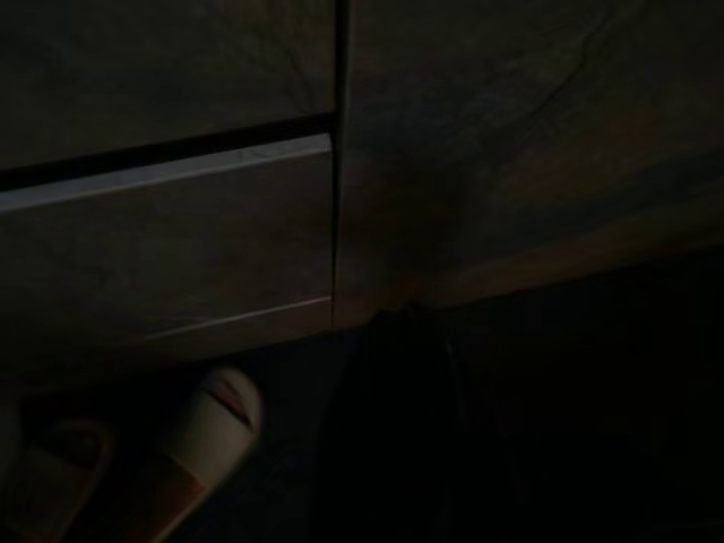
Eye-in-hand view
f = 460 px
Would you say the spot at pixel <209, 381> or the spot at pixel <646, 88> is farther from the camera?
spot at pixel <209, 381>

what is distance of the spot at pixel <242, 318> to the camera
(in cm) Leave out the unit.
44.8

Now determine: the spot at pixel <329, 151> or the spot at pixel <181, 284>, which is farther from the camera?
spot at pixel <181, 284>

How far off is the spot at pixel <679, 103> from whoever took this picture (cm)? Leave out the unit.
20.5

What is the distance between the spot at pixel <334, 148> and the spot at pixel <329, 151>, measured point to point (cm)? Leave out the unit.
0.3

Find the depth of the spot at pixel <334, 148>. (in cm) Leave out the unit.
18.5

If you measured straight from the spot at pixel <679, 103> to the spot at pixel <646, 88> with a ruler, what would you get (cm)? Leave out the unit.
3.0

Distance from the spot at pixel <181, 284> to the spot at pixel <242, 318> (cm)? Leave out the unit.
15.6

